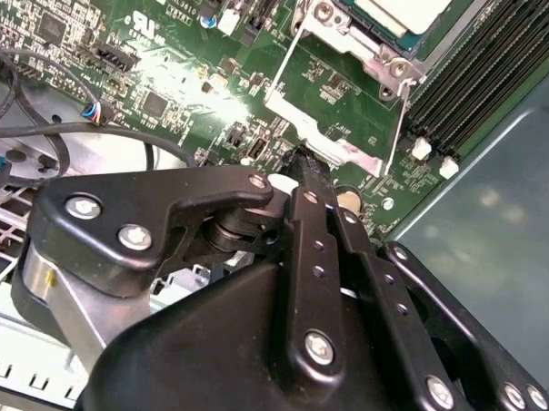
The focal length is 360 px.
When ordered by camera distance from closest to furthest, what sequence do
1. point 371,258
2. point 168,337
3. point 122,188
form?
point 168,337
point 122,188
point 371,258

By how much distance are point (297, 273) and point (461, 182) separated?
16.0 centimetres

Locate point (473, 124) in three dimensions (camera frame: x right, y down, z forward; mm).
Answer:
(108, -44, 193)

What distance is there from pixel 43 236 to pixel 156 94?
0.466ft

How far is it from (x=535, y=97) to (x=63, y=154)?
25.4 cm

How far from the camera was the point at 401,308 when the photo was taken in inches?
3.52

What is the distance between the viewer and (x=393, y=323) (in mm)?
81

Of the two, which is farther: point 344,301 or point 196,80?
point 196,80

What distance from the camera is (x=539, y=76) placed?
18.0 centimetres

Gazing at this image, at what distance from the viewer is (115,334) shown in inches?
2.57

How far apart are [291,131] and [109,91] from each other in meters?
0.10

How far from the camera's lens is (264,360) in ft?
0.22

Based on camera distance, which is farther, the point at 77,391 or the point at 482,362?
the point at 77,391

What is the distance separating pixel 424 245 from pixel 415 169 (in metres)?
0.04

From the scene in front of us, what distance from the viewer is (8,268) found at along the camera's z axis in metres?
0.17

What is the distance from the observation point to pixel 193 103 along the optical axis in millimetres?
195

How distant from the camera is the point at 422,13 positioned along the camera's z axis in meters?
0.16

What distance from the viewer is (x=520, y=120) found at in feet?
0.61

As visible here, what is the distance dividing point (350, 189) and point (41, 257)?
173 millimetres

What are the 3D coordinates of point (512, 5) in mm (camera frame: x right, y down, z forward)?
(111, -94, 164)

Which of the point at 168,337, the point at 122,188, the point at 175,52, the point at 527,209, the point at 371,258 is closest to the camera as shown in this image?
the point at 168,337

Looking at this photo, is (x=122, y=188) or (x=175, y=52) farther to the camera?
(x=175, y=52)

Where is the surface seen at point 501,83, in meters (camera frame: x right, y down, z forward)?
(0.118, -0.063, 0.183)
